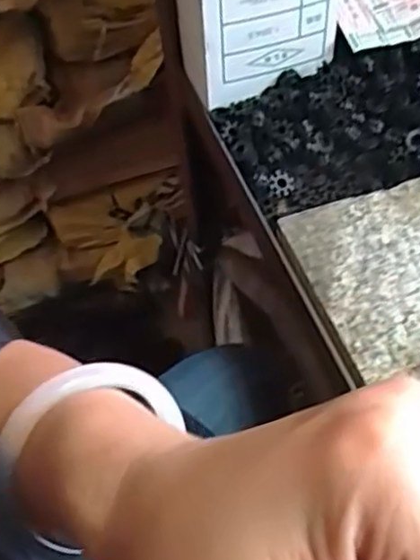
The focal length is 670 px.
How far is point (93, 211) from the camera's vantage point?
1353mm

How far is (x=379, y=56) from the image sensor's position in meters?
0.558

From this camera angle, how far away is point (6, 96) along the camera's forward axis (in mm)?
1033

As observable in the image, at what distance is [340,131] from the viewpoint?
1.754ft

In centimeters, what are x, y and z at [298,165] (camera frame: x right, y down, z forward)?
(7.2, -9.1, 53.0)

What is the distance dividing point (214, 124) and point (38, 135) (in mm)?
576

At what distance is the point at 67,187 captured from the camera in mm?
1234

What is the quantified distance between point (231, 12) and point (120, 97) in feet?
2.080

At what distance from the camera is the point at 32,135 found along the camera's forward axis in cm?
105.8

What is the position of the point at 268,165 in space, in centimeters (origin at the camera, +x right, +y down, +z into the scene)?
(4.7, -8.9, 51.9)

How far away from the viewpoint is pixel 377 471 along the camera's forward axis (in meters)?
0.116

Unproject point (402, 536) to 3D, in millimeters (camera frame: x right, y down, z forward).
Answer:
(33, 44, 112)

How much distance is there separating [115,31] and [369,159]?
65.7 centimetres

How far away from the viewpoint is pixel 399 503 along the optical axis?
0.113 m

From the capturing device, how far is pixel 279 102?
0.550 meters

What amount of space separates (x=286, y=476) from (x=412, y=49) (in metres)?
0.520

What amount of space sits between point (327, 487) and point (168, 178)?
1.253 m
